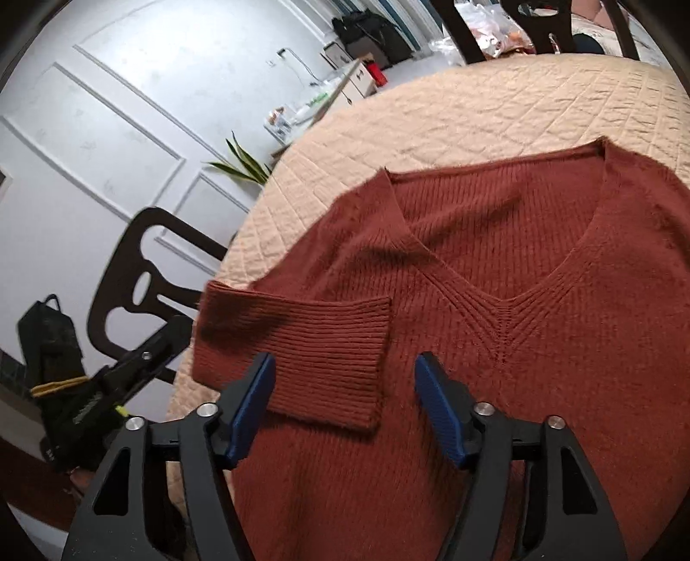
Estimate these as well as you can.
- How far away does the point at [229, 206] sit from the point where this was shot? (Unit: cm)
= 143.6
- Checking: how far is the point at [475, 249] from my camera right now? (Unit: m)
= 0.143
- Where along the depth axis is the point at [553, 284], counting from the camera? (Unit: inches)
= 4.0
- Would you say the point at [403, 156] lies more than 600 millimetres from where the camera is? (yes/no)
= No.
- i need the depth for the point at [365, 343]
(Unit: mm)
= 148
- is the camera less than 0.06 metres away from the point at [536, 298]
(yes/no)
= No.
